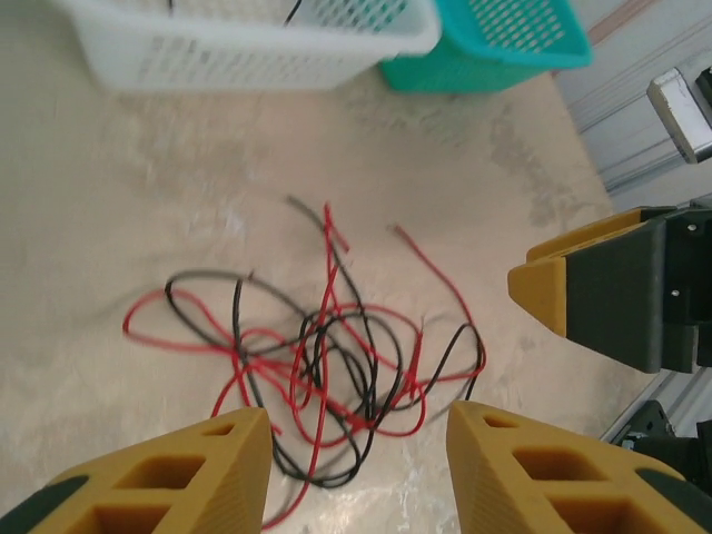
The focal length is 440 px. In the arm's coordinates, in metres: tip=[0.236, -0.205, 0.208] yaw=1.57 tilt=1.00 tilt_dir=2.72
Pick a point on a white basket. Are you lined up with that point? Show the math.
White basket: at (145, 45)
Spot straight below the gripper: (171, 440)
Offset right in the picture ≈ -0.061 m
Offset up in the picture ≈ 0.187 m
Picture right, in the arm's axes = (cos(yaw), sin(yaw)) = (cos(1.57), sin(1.57)) = (0.001, 1.000)
Picture up, in the arm's axes = (-sin(yaw), cos(yaw)) = (-1.000, 0.001)
Move = offset right × picture right + offset up × picture up = -0.061 × (0.001, 1.000) + 0.187 × (-1.000, 0.001) = (-0.187, -0.061) m
New position = tip + move = (0.236, -0.205) + (-0.187, -0.061) = (0.049, -0.266) m
Length of the move = √((-0.187)² + (-0.061)²) = 0.197 m
Lined up (within 0.02 m)? 0.197 ≥ 0.02, so no
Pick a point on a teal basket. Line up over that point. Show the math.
Teal basket: at (483, 58)
Spot straight below the gripper: (171, 440)
Offset right in the picture ≈ 0.176 m
Offset up in the picture ≈ 0.296 m
Picture right, in the arm's axes = (cos(yaw), sin(yaw)) = (cos(1.57), sin(1.57)) = (0.001, 1.000)
Picture up, in the arm's axes = (-sin(yaw), cos(yaw)) = (-1.000, 0.001)
Move = offset right × picture right + offset up × picture up = 0.176 × (0.001, 1.000) + 0.296 × (-1.000, 0.001) = (-0.296, 0.176) m
New position = tip + move = (0.236, -0.205) + (-0.296, 0.176) = (-0.060, -0.029) m
Length of the move = √((-0.296)² + 0.176²) = 0.344 m
Lined up before moving (within 0.02 m)? 0.344 ≥ 0.02, so no
